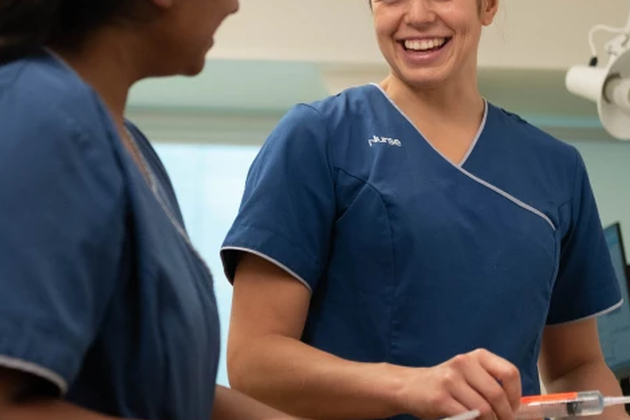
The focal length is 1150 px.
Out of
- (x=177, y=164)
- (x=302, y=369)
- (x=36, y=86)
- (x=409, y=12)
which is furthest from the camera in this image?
(x=177, y=164)

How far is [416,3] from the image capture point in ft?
4.82

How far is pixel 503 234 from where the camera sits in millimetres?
1380

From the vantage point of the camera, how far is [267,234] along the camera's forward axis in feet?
4.29

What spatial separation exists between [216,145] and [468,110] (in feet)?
10.8

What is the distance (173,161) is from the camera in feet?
15.4

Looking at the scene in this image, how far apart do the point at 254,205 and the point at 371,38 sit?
2.76 m

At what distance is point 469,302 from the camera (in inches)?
52.4

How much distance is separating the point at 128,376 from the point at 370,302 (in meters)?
0.57

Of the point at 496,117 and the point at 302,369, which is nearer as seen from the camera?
the point at 302,369

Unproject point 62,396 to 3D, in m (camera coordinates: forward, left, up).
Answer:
(0.75, 0.16, -0.12)

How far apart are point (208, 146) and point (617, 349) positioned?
202cm

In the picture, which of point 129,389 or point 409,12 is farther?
point 409,12

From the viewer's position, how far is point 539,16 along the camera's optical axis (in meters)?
3.97

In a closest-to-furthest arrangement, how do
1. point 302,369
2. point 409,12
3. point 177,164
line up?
point 302,369 < point 409,12 < point 177,164

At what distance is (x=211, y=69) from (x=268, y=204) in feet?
9.52

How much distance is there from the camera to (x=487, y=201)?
1.40 m

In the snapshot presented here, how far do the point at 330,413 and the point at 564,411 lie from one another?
242mm

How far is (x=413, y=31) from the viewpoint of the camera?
1.47 meters

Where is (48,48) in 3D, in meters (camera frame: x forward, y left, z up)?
(0.84, 0.20, 0.12)

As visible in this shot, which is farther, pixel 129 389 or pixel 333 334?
pixel 333 334

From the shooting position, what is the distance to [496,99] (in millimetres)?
4335

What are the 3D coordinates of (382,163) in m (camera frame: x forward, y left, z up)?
(1.38, -0.08, 0.06)
